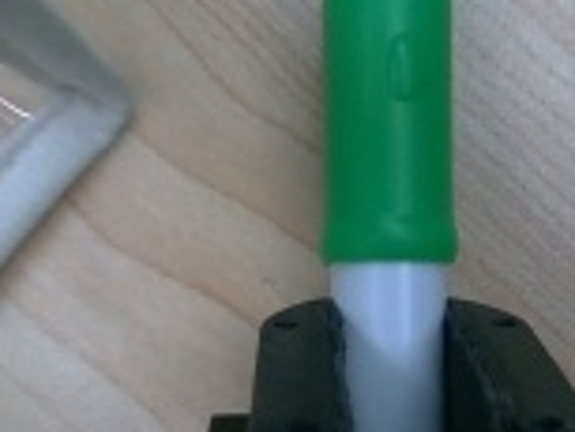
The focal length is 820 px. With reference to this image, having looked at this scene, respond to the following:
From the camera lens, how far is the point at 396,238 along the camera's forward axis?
0.083 m

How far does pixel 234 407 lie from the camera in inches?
4.44

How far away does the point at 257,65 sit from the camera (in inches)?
4.71

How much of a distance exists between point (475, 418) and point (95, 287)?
61 mm

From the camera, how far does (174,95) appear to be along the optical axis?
0.120m

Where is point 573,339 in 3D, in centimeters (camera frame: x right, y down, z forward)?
(4.0, 1.7, 11.1)

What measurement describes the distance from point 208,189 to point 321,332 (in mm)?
40

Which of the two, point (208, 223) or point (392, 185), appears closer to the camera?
point (392, 185)

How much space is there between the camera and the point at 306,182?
0.383ft

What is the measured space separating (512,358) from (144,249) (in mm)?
58

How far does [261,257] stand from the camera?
0.379 ft

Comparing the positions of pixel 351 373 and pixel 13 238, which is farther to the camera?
pixel 13 238

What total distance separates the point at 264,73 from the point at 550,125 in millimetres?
41

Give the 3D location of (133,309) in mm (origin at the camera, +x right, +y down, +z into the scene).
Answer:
(-22, 13, 116)

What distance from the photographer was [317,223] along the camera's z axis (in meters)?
0.116

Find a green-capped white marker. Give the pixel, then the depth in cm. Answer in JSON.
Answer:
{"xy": [388, 99], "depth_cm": 8.5}

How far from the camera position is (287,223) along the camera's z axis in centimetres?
11.6
